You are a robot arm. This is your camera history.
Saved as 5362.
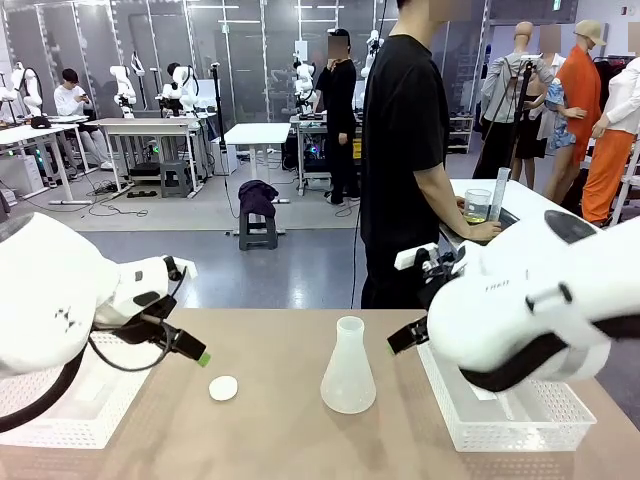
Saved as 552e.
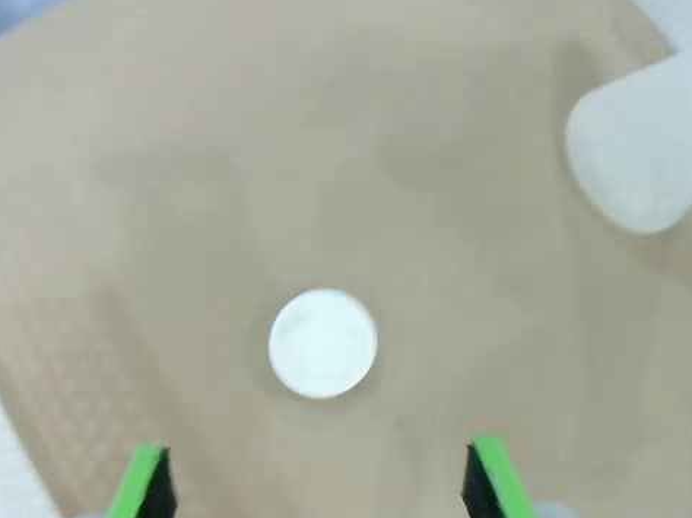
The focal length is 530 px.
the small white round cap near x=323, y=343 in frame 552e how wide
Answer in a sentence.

I'd estimate 2.2 in.

